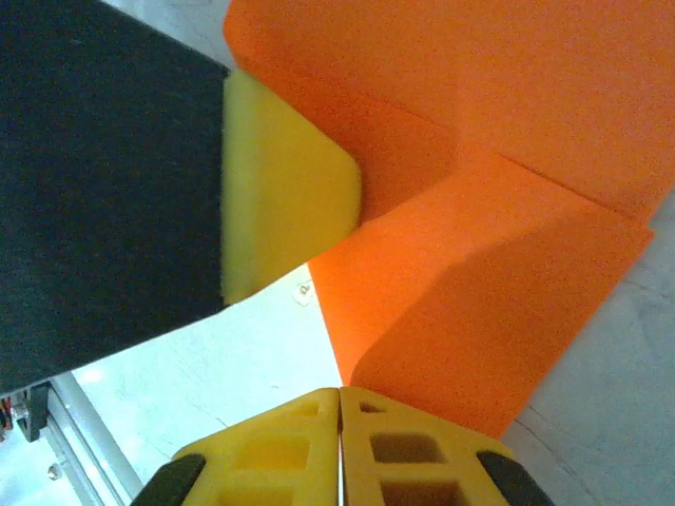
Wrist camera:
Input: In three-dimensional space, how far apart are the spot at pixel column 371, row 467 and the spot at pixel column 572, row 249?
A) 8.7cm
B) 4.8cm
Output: B) 4.8cm
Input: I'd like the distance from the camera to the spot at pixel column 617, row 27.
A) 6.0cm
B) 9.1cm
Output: A) 6.0cm
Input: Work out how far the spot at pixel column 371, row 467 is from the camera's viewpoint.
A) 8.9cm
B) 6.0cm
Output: B) 6.0cm
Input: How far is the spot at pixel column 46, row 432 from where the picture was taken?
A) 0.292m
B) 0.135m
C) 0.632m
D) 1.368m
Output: A) 0.292m
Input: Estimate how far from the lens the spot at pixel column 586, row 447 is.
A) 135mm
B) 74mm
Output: B) 74mm
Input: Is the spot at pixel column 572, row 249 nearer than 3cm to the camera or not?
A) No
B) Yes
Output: A) No
